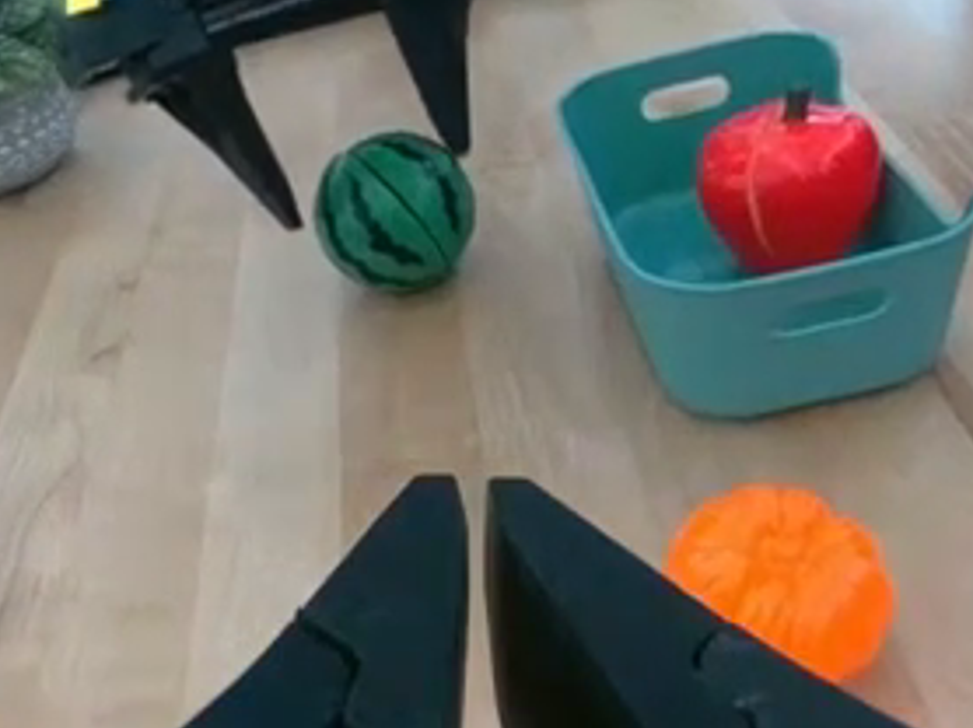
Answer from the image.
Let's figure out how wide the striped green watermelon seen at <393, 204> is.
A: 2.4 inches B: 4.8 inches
A
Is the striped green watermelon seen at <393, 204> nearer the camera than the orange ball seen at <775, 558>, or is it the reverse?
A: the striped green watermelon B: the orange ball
B
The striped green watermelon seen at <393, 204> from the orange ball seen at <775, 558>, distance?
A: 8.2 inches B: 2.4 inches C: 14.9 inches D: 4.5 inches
A
